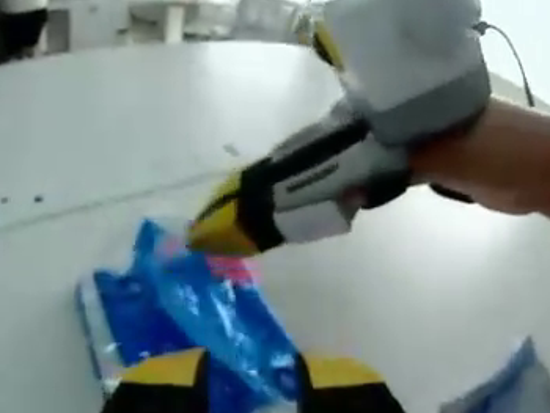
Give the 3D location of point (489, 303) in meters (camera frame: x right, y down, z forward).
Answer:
(0.186, 0.081, 0.235)

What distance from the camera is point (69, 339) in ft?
0.482

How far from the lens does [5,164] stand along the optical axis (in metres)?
0.252

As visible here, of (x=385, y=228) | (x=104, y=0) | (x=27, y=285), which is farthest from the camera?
(x=104, y=0)

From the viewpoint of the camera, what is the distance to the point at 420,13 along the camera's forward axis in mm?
100

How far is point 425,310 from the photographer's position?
21.9 cm

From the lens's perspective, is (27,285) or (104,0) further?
(104,0)

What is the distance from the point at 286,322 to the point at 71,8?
9.435 ft

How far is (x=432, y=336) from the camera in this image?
0.200m

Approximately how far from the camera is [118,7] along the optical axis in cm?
222.6

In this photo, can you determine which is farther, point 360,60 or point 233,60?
point 233,60

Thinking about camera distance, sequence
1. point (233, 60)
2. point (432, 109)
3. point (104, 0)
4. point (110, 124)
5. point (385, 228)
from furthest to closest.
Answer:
point (104, 0), point (233, 60), point (110, 124), point (385, 228), point (432, 109)

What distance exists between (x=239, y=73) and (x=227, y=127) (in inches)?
10.87

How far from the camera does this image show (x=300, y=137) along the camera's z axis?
0.194 metres

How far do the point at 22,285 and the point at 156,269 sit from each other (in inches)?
3.89

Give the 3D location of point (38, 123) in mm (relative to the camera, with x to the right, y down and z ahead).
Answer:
(-288, -105, 327)

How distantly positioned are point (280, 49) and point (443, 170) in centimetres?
91.0

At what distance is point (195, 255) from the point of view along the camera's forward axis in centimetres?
18.3

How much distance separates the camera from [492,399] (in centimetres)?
14.1

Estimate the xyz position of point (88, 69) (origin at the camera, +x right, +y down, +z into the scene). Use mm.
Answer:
(-342, -259, 516)

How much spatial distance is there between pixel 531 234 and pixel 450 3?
394 mm

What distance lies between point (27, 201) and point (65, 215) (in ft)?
0.148
